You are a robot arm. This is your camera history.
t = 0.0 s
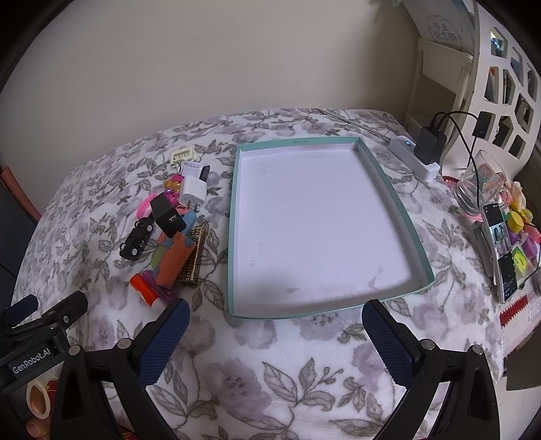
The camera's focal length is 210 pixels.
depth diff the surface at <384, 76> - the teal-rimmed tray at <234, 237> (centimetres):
15.2
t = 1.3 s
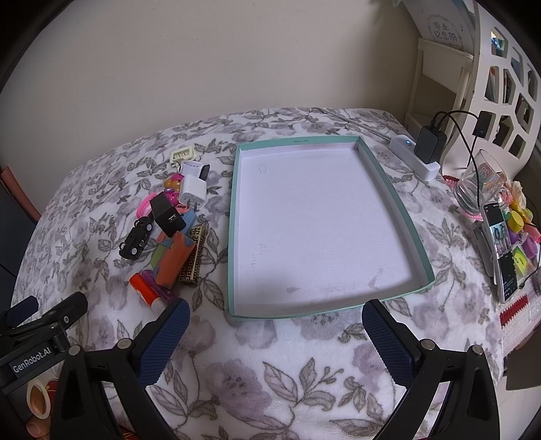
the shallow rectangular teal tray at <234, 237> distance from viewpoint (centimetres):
24.9
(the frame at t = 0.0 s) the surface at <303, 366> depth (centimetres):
18.2
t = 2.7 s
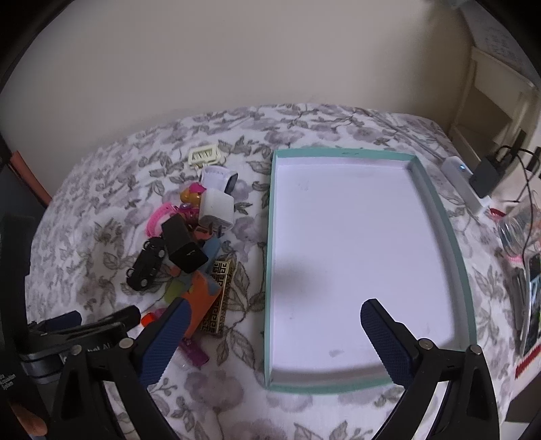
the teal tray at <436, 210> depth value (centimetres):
22.3
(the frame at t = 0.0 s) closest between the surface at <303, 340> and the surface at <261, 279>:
surface at <303, 340>
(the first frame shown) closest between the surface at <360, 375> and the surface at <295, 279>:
surface at <360, 375>
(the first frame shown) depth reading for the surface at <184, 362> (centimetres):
18.8
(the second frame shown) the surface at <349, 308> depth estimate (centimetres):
20.6
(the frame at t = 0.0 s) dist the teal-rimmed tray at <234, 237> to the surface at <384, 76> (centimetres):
60.6
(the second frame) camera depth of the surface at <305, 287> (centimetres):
22.7
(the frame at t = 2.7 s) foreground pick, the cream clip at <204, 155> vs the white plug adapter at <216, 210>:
white plug adapter
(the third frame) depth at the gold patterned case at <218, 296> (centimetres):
19.4
